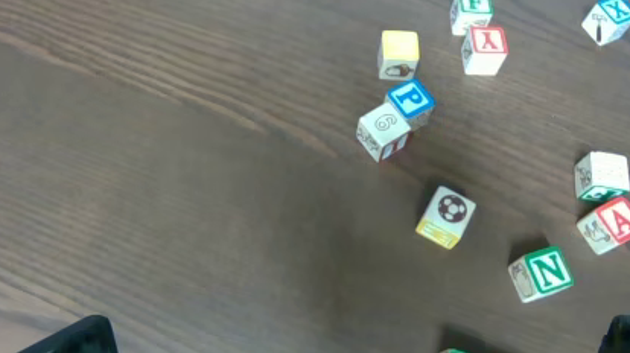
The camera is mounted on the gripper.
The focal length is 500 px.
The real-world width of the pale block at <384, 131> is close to 3.8 cm.
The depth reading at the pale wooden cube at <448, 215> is 35.4 cm.
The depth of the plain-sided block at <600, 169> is 38.3 cm.
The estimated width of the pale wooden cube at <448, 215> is 3.0 cm.
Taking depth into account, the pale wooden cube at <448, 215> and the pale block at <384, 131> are 8.0 cm apart.
